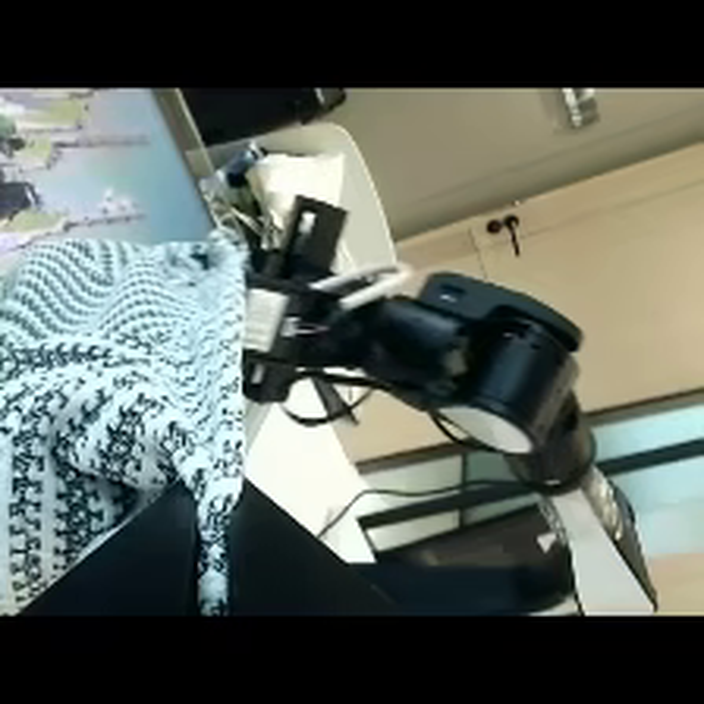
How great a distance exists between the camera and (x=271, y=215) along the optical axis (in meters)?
0.81

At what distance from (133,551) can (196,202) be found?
0.67m

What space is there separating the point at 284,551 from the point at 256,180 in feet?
2.41

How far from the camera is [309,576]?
110 millimetres

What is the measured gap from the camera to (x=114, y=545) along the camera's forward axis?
0.390 ft

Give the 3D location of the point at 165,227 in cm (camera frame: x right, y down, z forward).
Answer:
(-15.1, -12.6, 69.8)

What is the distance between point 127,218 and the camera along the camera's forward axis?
654 mm

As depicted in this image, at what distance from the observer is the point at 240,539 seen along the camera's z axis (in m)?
0.12

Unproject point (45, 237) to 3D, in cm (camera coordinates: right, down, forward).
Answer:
(-21.2, -9.5, 56.6)

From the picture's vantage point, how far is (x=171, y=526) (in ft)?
0.42

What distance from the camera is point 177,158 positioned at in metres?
0.74

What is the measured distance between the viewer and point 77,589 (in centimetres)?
10.5

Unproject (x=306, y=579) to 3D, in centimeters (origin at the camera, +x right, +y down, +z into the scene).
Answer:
(-0.3, 3.1, 10.9)

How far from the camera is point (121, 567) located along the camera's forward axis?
0.11 m
